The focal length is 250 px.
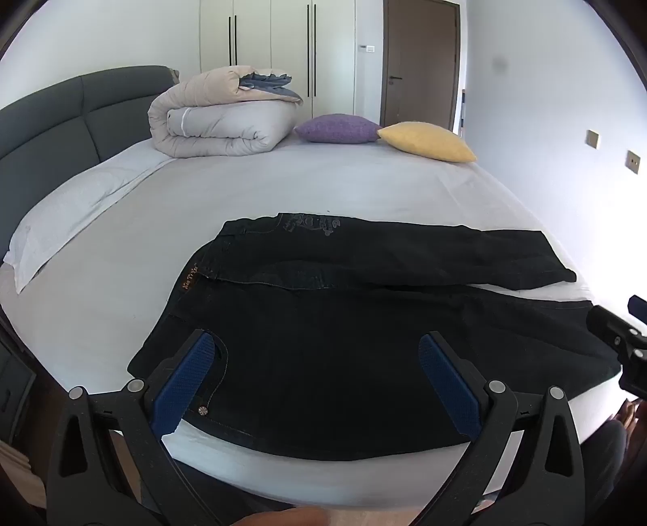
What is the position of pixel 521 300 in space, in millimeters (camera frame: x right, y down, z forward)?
(356, 64, 341)

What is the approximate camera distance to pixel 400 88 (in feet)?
8.546

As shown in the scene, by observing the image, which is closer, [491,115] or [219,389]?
[219,389]

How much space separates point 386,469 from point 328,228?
16.85 inches

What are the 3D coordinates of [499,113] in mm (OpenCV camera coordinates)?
(1798, -1514, 1716)

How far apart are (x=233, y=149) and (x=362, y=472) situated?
1235mm

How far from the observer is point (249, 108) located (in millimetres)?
1003

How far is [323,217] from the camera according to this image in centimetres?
54.1

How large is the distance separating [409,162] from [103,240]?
117.0 cm

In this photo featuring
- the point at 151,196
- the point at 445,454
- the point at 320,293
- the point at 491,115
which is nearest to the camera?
the point at 445,454

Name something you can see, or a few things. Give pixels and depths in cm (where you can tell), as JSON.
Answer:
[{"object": "pale grey sheet", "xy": [282, 189], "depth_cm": 73.0}, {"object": "yellow cushion", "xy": [428, 141], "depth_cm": 99.3}, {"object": "dark grey padded headboard", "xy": [60, 129]}, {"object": "brown door", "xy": [420, 60], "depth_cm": 228.8}, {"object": "purple cushion", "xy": [337, 129], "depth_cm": 115.3}]

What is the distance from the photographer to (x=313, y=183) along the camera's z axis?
0.763 m

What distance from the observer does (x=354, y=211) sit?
0.620 meters

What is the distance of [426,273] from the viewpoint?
399 mm

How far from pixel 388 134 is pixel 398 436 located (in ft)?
3.849

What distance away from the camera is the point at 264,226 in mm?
506

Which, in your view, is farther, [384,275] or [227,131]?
[227,131]

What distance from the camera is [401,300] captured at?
35.8cm
